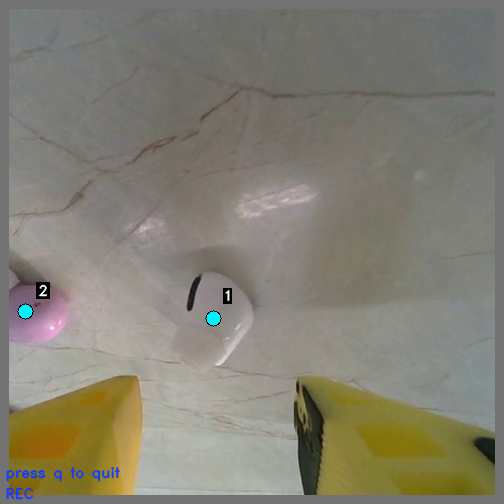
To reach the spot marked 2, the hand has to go left.
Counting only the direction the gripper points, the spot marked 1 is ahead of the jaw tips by 1.6 centimetres.
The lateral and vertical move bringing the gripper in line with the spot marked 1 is 0.1 centimetres left and 1.0 centimetres up.
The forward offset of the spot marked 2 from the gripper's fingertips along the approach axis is 2.1 centimetres.
